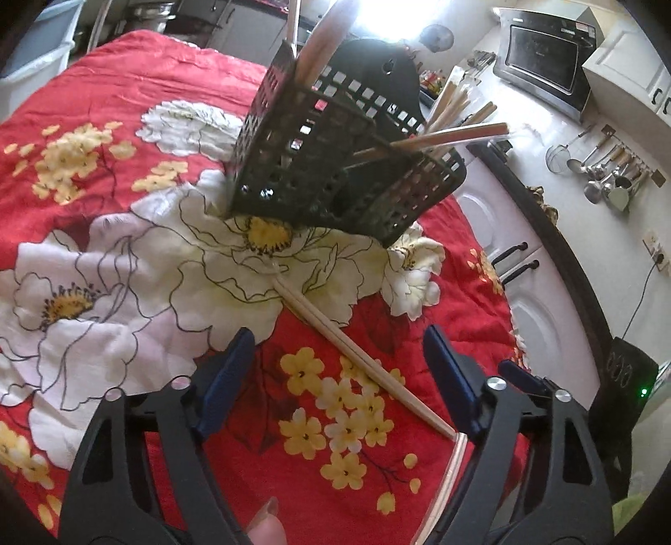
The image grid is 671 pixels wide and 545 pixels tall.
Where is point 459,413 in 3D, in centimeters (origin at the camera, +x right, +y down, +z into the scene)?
(4.3, 5.0, 7.2)

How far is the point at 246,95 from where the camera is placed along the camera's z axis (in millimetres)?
279

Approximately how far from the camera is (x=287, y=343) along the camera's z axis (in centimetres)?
14.1

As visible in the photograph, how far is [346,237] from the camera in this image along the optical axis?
0.690 ft

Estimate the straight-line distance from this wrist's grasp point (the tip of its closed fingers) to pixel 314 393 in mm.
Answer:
37

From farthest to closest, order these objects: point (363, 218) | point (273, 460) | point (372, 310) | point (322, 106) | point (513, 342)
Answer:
point (513, 342)
point (363, 218)
point (372, 310)
point (322, 106)
point (273, 460)

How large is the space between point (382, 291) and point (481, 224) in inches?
22.12

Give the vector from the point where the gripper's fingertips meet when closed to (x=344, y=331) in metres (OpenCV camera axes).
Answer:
(0.007, 0.008, 0.038)

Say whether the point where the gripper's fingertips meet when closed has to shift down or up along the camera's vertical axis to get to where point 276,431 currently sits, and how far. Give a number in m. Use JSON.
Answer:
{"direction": "down", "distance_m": 0.047}

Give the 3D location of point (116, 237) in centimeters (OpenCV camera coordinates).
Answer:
(-12.0, -1.7, 10.4)

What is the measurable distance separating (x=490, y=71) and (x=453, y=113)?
2.029 metres

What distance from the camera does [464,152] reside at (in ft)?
2.391

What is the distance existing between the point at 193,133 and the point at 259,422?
231 millimetres

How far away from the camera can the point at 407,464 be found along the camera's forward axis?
13.2 centimetres

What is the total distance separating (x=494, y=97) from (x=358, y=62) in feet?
6.008

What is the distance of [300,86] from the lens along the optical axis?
107 millimetres

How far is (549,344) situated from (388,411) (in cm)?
46.1

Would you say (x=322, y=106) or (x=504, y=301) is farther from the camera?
(x=504, y=301)

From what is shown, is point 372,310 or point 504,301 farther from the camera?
point 504,301

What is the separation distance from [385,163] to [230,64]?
41.8cm

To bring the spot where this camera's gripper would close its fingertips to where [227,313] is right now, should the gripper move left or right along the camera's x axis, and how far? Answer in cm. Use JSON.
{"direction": "left", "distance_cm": 5.8}

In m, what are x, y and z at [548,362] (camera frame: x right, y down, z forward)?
(0.430, 0.191, 0.362)

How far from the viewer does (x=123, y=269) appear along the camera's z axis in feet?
0.335

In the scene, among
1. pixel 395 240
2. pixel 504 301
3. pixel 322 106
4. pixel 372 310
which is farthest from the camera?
pixel 504 301

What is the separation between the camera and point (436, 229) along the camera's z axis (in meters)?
0.362

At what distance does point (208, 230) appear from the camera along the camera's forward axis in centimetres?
14.6
